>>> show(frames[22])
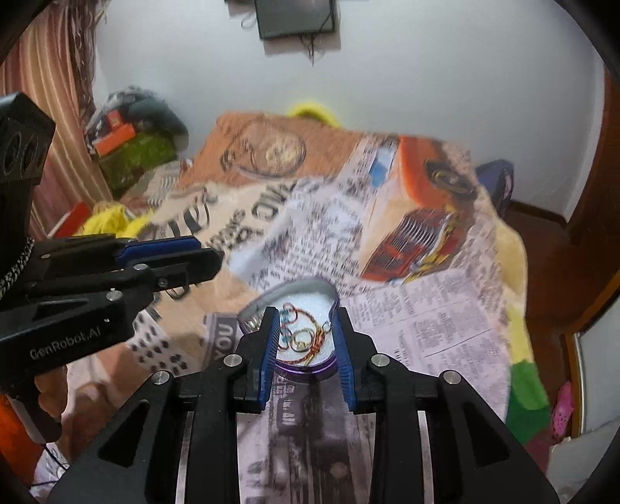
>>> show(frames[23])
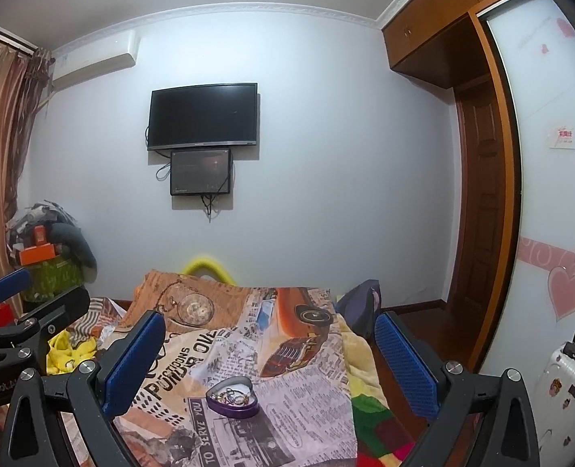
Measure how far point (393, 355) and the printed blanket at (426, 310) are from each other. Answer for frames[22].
6.3 centimeters
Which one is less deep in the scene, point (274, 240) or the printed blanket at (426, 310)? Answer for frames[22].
the printed blanket at (426, 310)
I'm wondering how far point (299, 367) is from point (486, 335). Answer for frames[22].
19.6 centimeters
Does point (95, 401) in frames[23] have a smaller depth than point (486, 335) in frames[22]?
yes
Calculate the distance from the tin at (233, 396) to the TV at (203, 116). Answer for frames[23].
153.4 centimeters
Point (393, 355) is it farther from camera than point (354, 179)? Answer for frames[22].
no
